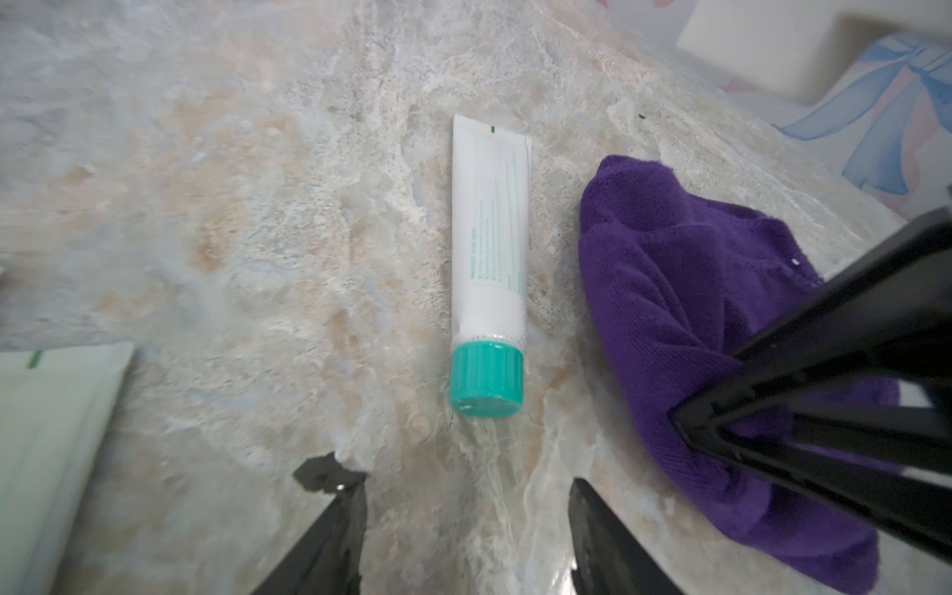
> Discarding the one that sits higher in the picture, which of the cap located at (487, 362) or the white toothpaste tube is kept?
The cap.
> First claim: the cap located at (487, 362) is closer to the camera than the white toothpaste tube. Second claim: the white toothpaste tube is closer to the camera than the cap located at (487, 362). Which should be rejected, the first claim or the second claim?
The second claim.
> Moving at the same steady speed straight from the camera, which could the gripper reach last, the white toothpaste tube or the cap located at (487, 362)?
The white toothpaste tube.
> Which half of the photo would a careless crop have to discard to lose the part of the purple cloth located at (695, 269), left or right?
Right.
